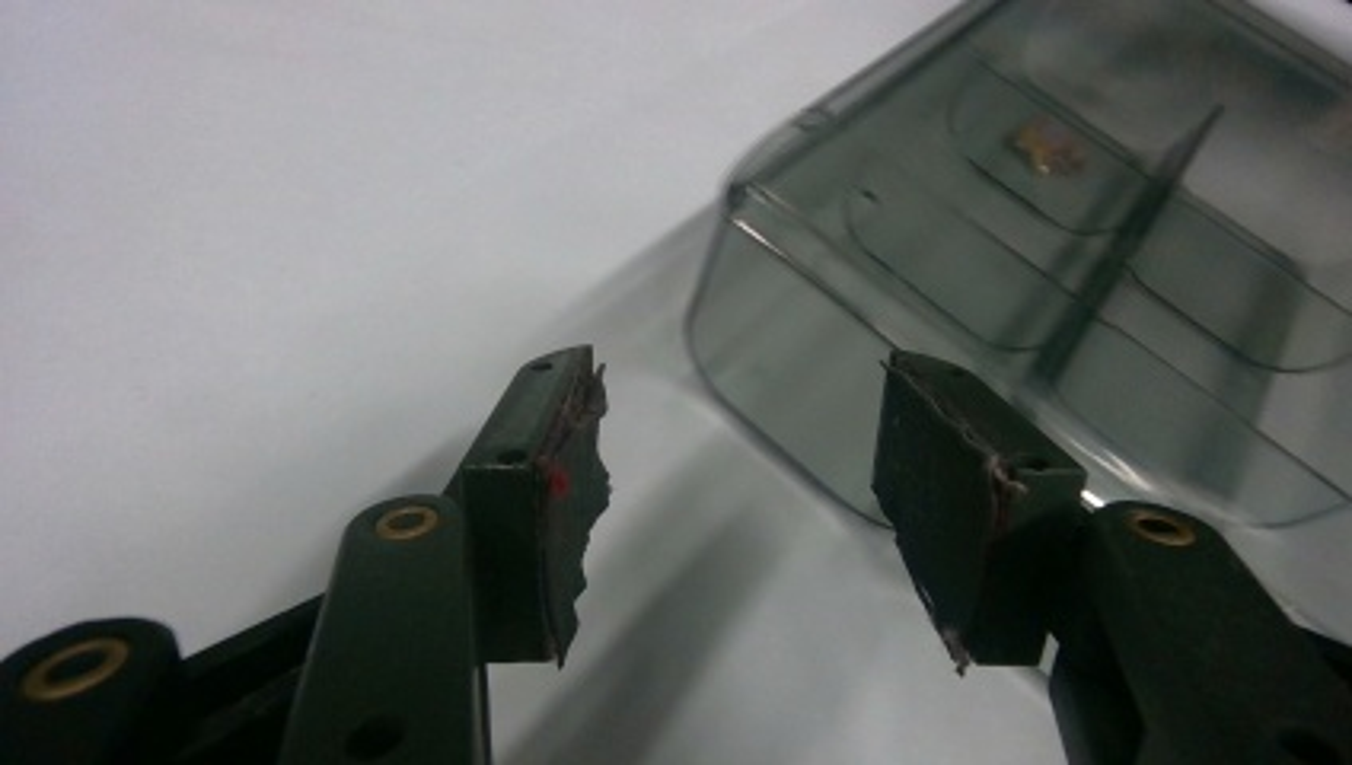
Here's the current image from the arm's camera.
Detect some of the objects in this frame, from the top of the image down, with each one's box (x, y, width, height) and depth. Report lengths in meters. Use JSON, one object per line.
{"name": "clear plastic container", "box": [689, 0, 663, 638], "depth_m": 0.203}
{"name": "small brown object", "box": [1014, 115, 70, 60], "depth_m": 0.218}

